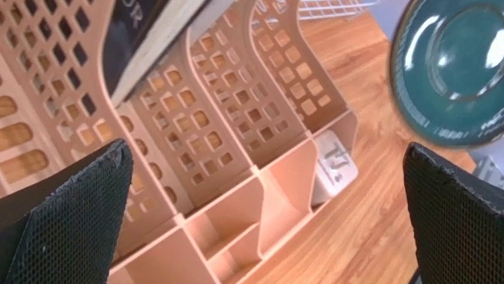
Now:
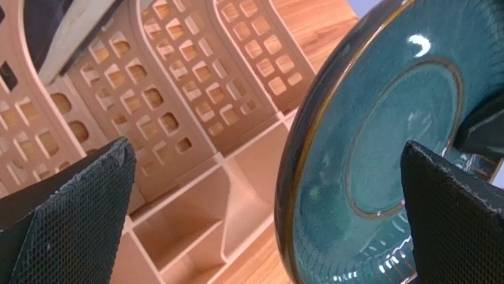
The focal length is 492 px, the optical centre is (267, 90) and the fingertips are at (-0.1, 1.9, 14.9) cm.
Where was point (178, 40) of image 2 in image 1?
[221, 69]
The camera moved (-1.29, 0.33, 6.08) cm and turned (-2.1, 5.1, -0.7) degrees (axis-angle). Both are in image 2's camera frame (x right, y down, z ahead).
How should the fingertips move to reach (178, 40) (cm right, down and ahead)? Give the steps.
Same point in image 1: (221, 69)
Lens distortion: small
Corrected for the turn = (221, 69) rotated by (2.1, -5.1, 0.7) degrees = (177, 50)
Disparity in y = 50 - 40 = 10 px
Pixels from centre = 50 - 90 = -40 px
Depth = (focal length * move down - pixels from centre * move ahead) / disparity = (492 * 0.33 - (-40) * 6.08) / 10 = (162.36 - (-243.2)) / 10 = 405.56 / 10 = 40.6 cm
Right of the camera = (x - centre x) * depth / focal length = (178 - 267) * 40.6 / 492 = -7.3 cm
Down from the camera = (y - centre y) * depth / focal length = (40 - 90) * 40.6 / 492 = -4.1 cm
Offset = (right, down, depth) - fingertips = (-7.3, -4.1, 40.6) - (-0.1, 1.9, 14.9) = (-7.2, -6.0, 25.7) cm
Between the fingers? no
